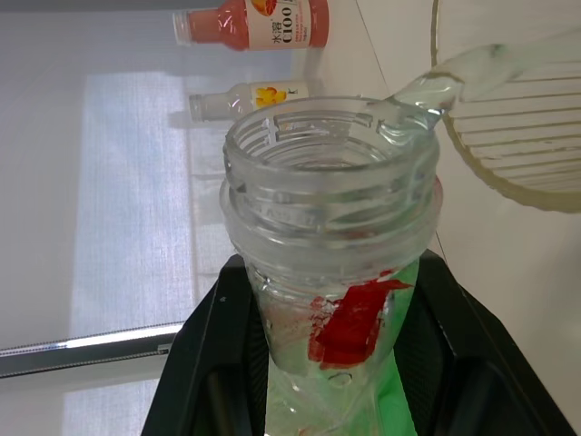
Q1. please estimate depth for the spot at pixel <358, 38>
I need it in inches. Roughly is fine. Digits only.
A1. 14

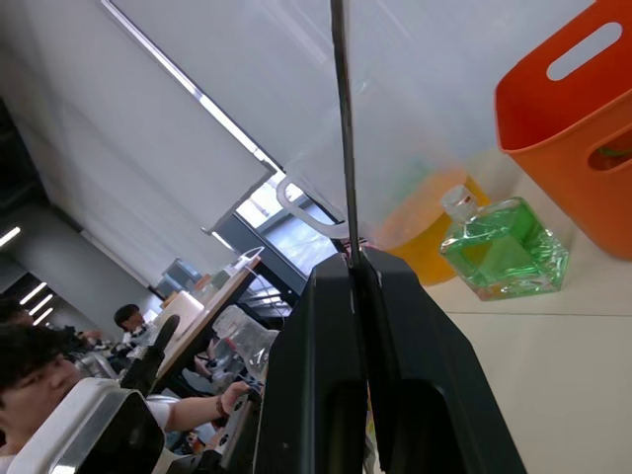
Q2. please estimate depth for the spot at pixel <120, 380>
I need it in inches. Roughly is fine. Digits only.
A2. 7

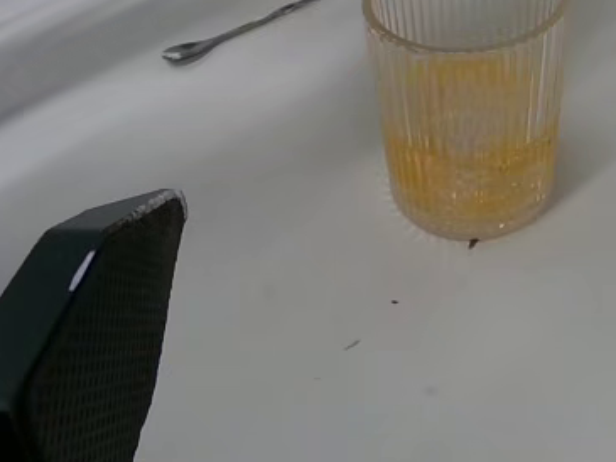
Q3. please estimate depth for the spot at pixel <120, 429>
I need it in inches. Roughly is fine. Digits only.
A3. 3

